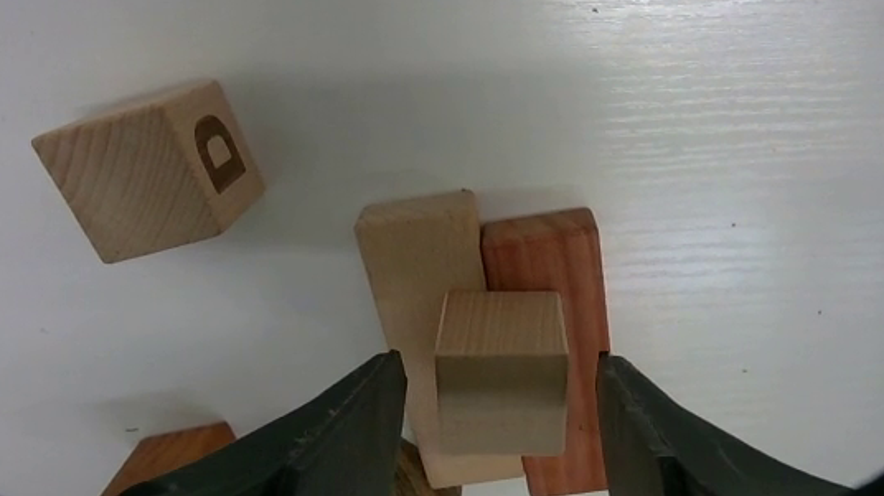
distance, fingertips to the light tan wooden block at pixel (159,173) (cm): 8
the tan cube at pixel (503,341) depth (from camera) (cm): 14
